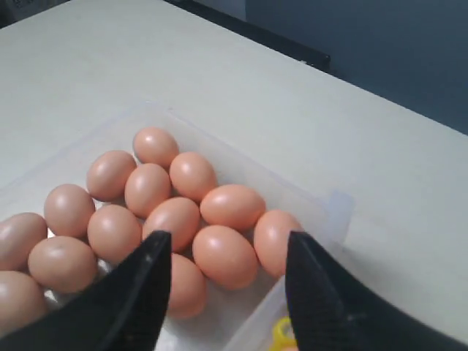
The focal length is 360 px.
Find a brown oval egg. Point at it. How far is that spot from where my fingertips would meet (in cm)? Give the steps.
Where the fingertips would meet: pixel (231, 255), depth ≈ 12.0 cm
Brown oval egg: pixel (224, 256), depth ≈ 27.8 cm
Ahead = object depth − fingertip depth = 27.8 − 12.0 = 15.8 cm
Right of the fingertips ≈ -0.6 cm
Down from the fingertips ≈ 4.2 cm
Straight-line distance = √(ahead² + right² + down²) = √(15.8² + (-0.6)² + 4.2²) = 16.4 cm
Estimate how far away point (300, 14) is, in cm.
89.4
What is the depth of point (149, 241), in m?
0.105
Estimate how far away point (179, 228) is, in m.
0.297
